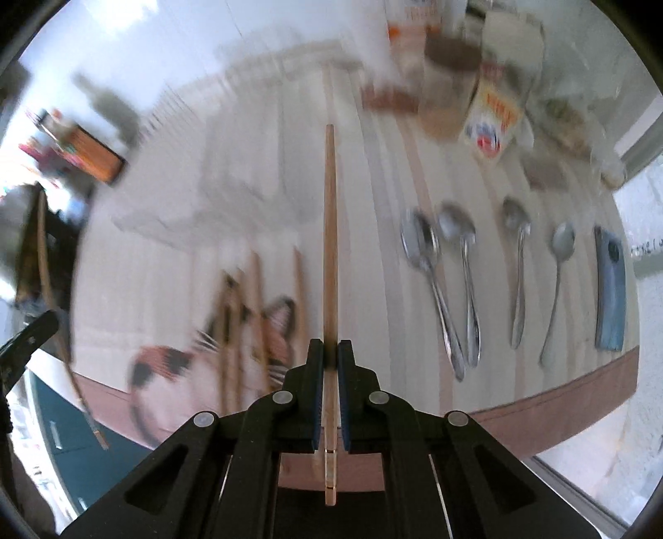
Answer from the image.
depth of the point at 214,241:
25.5 cm
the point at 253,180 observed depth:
26.2 cm
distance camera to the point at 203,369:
22.5 cm
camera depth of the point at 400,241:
21.7 cm
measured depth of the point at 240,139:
28.1 cm
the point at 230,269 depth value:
24.3 cm
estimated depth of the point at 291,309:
22.2 cm
